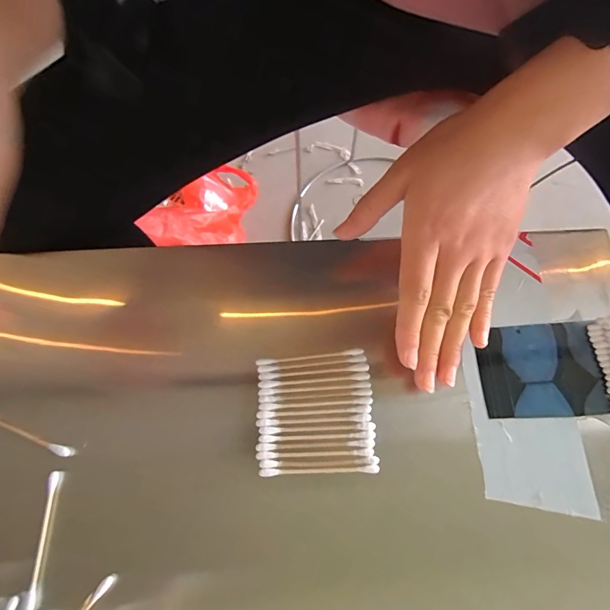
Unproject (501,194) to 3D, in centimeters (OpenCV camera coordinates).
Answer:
(11.8, -6.6, 23.7)

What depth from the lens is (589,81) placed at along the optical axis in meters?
0.207

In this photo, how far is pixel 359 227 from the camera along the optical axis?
0.257 metres

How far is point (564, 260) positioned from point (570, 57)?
0.139 m

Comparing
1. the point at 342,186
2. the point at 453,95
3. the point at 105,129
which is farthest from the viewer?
the point at 342,186

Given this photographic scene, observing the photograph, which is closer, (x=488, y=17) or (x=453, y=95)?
(x=488, y=17)

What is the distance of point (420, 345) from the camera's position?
244 millimetres

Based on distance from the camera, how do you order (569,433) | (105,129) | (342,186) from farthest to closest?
1. (342,186)
2. (105,129)
3. (569,433)

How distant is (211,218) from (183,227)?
47mm

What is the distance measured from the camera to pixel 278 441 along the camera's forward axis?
247mm

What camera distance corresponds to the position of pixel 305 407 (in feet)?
0.836

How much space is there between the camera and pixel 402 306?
0.240 m

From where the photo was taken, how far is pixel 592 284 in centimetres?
28.4

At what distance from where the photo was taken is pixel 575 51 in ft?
0.677

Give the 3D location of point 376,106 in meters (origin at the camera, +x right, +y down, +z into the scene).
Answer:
(0.066, -0.184, 0.370)

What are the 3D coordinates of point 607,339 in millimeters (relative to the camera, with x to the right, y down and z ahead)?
(203, 23, 262)

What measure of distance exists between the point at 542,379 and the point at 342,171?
0.736 metres

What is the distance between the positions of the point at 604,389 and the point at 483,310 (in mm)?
98

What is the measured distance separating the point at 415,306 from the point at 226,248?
0.508ft

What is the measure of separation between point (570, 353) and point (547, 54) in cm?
18.5

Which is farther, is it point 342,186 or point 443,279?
point 342,186

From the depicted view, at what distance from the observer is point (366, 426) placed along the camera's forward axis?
248mm

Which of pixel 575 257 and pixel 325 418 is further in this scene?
pixel 575 257
